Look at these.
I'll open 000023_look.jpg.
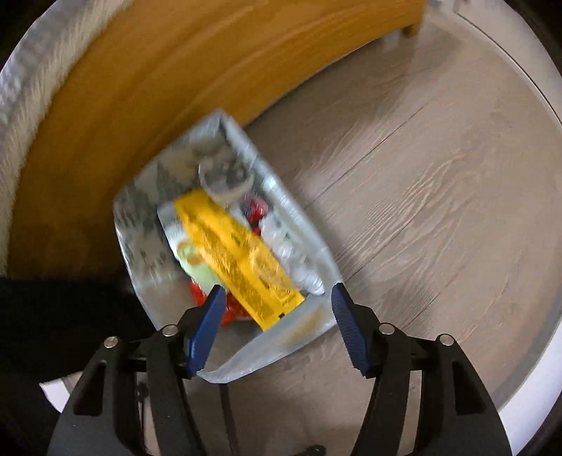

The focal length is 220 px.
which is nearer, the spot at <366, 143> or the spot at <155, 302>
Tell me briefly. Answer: The spot at <155, 302>, it seems.
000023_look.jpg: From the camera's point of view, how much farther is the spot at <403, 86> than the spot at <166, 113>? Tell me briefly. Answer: 14.0 cm.
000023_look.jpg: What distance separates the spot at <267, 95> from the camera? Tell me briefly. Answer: Somewhere near 34.0 cm.
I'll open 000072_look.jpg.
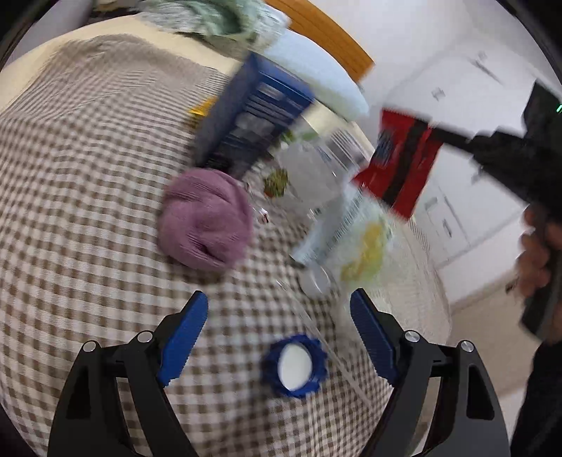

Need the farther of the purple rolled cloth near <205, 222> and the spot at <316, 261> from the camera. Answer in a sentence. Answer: That's the spot at <316, 261>.
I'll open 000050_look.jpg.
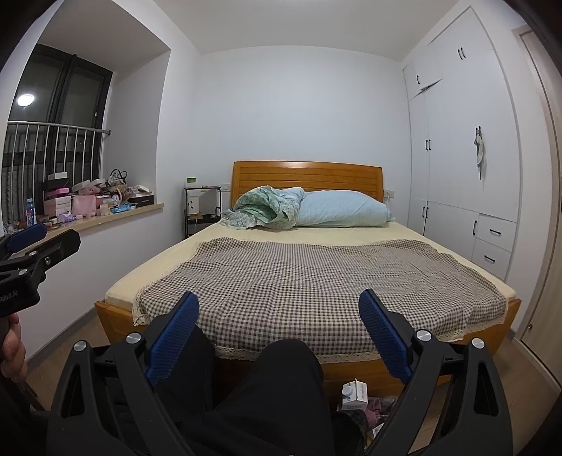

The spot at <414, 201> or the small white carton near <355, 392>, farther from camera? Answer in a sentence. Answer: The spot at <414, 201> is farther.
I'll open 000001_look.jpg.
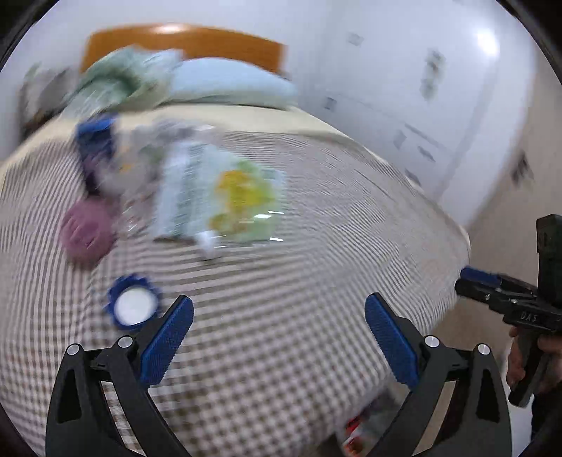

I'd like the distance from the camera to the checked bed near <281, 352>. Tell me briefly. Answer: Estimated at 17.9 cm.
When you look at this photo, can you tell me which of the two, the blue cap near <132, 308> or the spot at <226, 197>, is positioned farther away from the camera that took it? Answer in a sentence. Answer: The spot at <226, 197>, it's more distant.
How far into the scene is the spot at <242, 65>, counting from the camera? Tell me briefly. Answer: Close to 103.4 cm.
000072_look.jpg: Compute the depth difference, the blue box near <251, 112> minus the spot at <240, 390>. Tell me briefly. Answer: 2.6 cm behind.
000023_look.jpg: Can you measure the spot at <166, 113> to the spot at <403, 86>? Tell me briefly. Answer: ~50.4 cm
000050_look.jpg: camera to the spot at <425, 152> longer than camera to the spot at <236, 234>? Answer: Yes.
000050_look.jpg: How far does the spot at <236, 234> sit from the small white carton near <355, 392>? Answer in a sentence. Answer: It comes to 120.5 cm.
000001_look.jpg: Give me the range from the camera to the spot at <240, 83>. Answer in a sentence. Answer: The depth is 98.1 cm.
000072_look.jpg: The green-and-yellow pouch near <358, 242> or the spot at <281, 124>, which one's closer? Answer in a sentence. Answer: The nearer one is the spot at <281, 124>.
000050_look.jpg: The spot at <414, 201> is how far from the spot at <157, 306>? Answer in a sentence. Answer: It comes to 269.2 cm.
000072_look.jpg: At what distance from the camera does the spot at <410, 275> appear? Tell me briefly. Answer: Somewhere near 52.0 cm.
